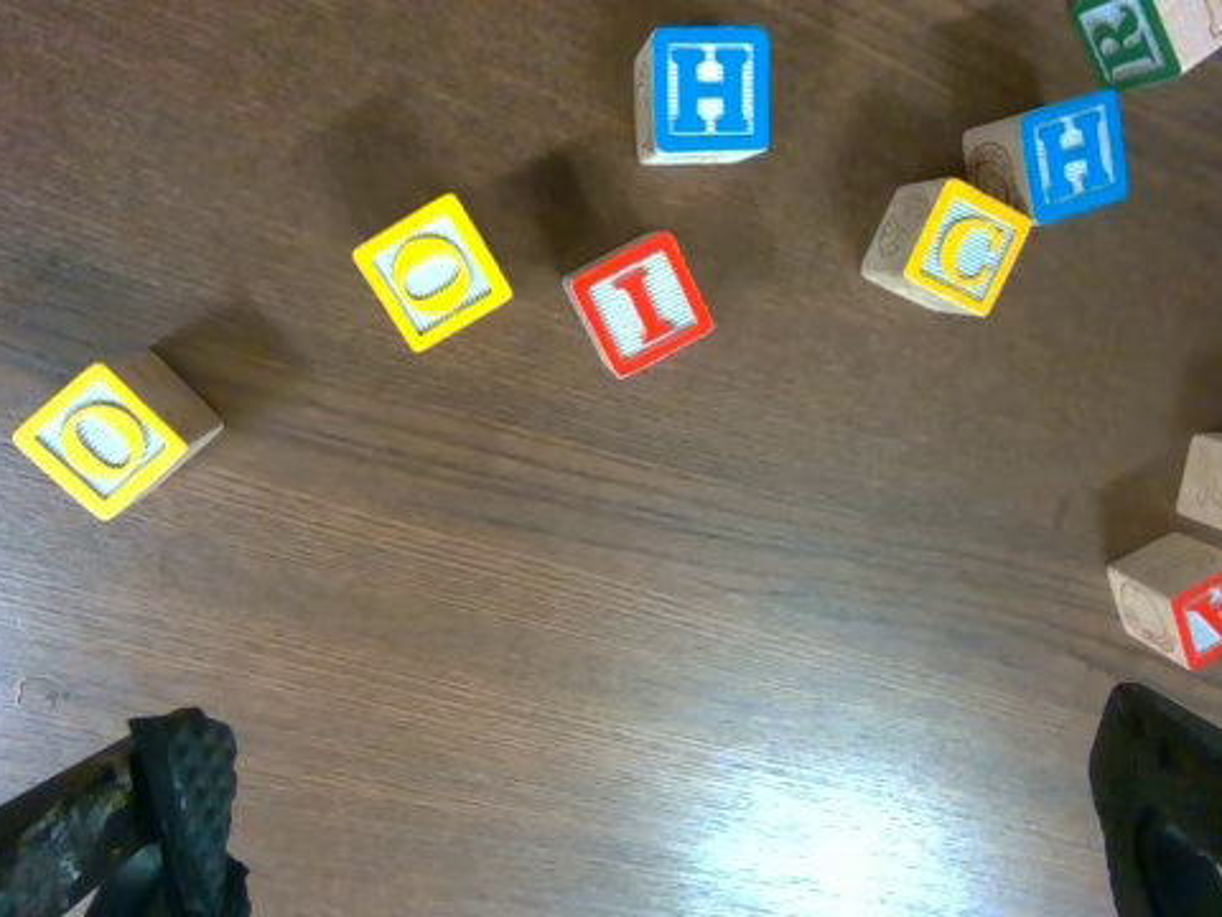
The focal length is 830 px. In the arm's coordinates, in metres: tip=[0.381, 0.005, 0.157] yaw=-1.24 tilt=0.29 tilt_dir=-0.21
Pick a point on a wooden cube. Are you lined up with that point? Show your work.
Wooden cube: pixel (123, 424)
Going straight down, the gripper lands at: (551, 458)
Error right in the picture: about -0.109 m
Error up in the picture: about 0.018 m
Picture right, in the arm's axes = (cos(yaw), sin(yaw)) = (cos(-1.24), sin(-1.24)) = (0.325, -0.946)
Picture up, in the arm's axes = (-sin(yaw), cos(yaw)) = (0.946, 0.325)
Move = error right * picture right + error up * picture up = -0.109 * (0.325, -0.946) + 0.018 * (0.946, 0.325) = (-0.018, 0.109) m
New position = tip + move = (0.381, 0.005) + (-0.018, 0.109) = (0.363, 0.114) m
Length of the move = sqrt((-0.018)^2 + 0.109^2) = 0.110 m
Lined up (within 0.02 m)? 0.110 >= 0.02, so no
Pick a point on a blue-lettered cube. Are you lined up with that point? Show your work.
Blue-lettered cube: pixel (1047, 156)
Going straight down, the gripper lands at: (551, 458)
Error right in the picture: about 0.137 m
Error up in the picture: about 0.089 m
Picture right, in the arm's axes = (cos(yaw), sin(yaw)) = (cos(-1.24), sin(-1.24)) = (0.325, -0.946)
Picture up, in the arm's axes = (-sin(yaw), cos(yaw)) = (0.946, 0.325)
Move = error right * picture right + error up * picture up = 0.137 * (0.325, -0.946) + 0.089 * (0.946, 0.325) = (0.129, -0.101) m
New position = tip + move = (0.381, 0.005) + (0.129, -0.101) = (0.510, -0.096) m
Length of the move = sqrt(0.129^2 + (-0.101)^2) = 0.164 m
Lined up (within 0.02 m)? 0.164 >= 0.02, so no
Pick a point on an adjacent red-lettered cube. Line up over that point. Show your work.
Adjacent red-lettered cube: pixel (632, 294)
Going straight down, the gripper lands at: (551, 458)
Error right in the picture: about 0.021 m
Error up in the picture: about 0.051 m
Picture right, in the arm's axes = (cos(yaw), sin(yaw)) = (cos(-1.24), sin(-1.24)) = (0.325, -0.946)
Picture up, in the arm's axes = (-sin(yaw), cos(yaw)) = (0.946, 0.325)
Move = error right * picture right + error up * picture up = 0.021 * (0.325, -0.946) + 0.051 * (0.946, 0.325) = (0.055, -0.003) m
New position = tip + move = (0.381, 0.005) + (0.055, -0.003) = (0.436, 0.002) m
Length of the move = sqrt(0.055^2 + (-0.003)^2) = 0.055 m
Lined up to begin with (within 0.02 m)? 0.055 >= 0.02, so no
